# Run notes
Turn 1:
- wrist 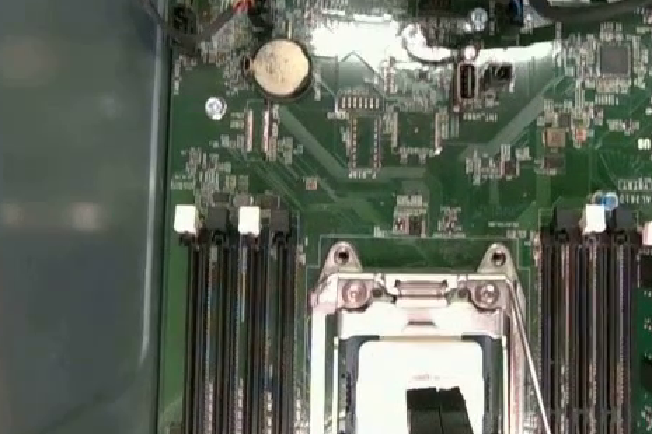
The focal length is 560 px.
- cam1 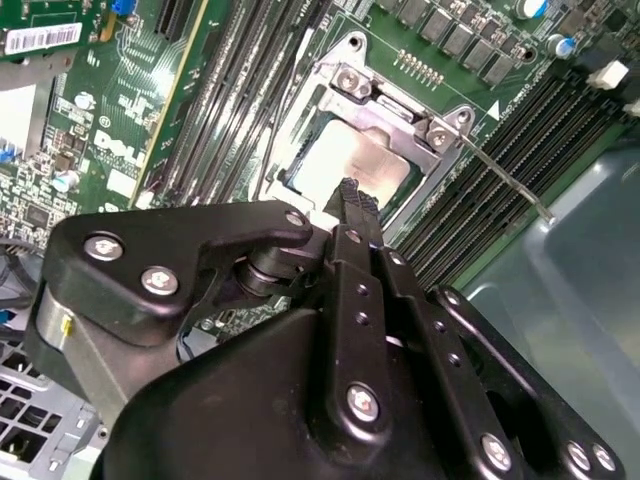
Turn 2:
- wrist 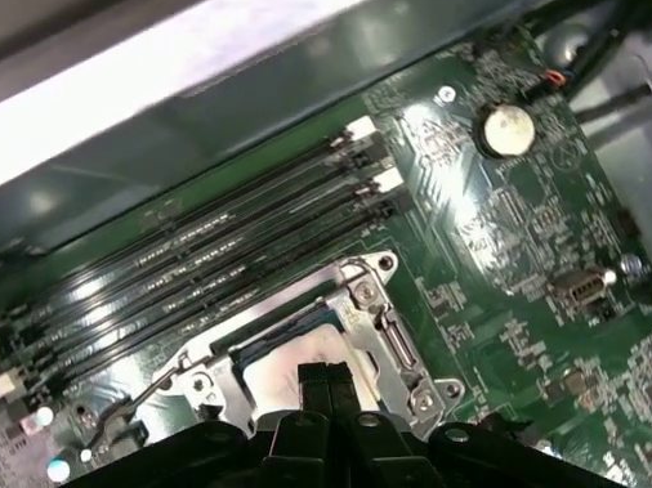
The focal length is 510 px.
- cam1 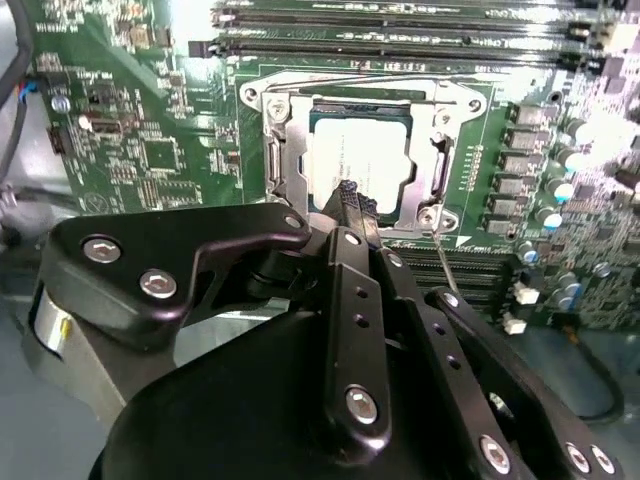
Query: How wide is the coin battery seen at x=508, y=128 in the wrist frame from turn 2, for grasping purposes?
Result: 0.9 in.
